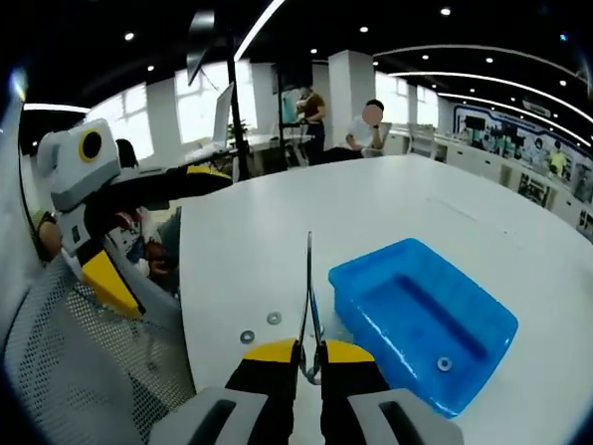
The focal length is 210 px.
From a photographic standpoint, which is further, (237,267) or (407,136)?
(407,136)

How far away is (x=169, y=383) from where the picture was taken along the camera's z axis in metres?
0.13

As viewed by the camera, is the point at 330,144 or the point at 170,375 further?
the point at 330,144

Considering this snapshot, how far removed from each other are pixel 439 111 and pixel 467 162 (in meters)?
5.20

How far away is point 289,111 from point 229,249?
1752mm

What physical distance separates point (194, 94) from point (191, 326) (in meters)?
4.42

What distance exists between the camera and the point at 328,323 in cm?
19.3

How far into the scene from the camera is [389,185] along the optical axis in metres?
0.54

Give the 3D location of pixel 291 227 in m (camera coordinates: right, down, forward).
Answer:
(-0.010, 0.009, 0.376)

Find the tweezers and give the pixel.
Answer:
[307,283]

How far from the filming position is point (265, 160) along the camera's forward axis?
2.72 meters

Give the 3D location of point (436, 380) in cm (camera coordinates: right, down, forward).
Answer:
(11.9, 13.4, 11.1)

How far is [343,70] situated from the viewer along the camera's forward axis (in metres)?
3.20

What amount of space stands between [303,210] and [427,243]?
0.814 feet

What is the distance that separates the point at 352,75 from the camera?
3153 mm

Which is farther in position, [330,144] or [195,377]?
[330,144]

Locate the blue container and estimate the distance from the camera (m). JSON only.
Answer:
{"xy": [425, 323], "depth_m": 0.169}

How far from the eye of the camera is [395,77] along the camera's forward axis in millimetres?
4353

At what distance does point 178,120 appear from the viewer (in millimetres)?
3278
